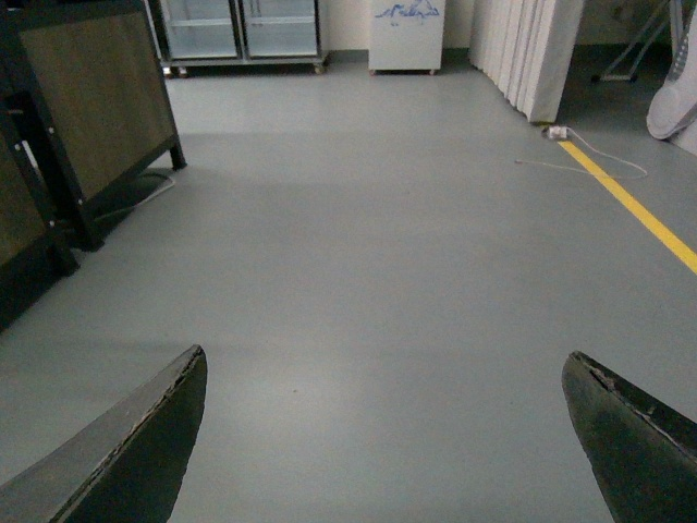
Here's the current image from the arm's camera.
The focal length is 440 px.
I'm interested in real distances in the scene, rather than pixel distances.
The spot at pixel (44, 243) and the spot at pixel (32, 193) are 4.9 in apart.
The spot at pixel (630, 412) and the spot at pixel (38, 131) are 52.4 in apart.
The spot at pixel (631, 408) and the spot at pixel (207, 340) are 35.3 in apart.
